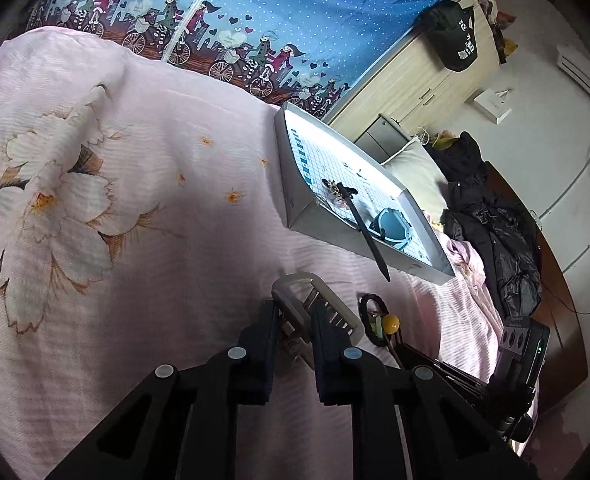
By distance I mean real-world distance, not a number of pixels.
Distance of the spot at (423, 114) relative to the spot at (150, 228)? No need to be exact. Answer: 158 centimeters
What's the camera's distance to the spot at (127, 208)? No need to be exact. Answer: 10 centimeters
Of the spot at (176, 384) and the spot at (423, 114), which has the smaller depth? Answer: The spot at (176, 384)
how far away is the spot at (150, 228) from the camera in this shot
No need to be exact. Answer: 11 centimeters
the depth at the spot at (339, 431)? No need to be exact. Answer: 10 centimeters
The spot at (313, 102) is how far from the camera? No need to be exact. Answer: 95 centimeters
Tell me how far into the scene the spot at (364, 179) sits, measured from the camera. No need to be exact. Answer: 42 centimeters
